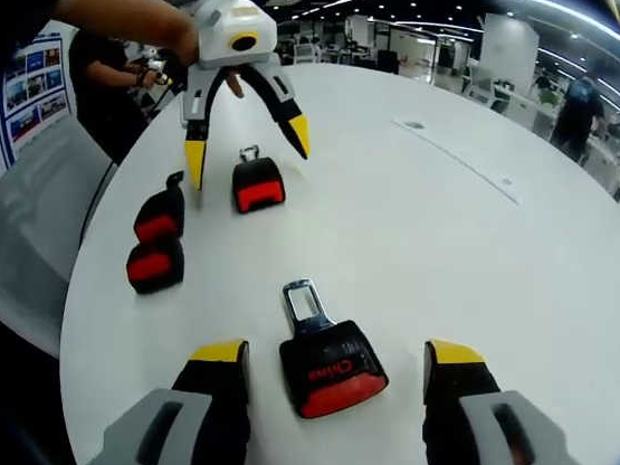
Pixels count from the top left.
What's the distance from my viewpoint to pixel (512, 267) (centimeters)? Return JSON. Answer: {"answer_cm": 17}
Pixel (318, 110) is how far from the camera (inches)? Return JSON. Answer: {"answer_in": 20}
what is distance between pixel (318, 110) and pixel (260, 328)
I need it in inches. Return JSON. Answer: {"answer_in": 20}
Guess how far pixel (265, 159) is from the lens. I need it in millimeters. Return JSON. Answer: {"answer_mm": 262}
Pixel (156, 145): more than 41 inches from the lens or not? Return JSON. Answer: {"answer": false}
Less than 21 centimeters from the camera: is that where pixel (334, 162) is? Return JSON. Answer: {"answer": false}
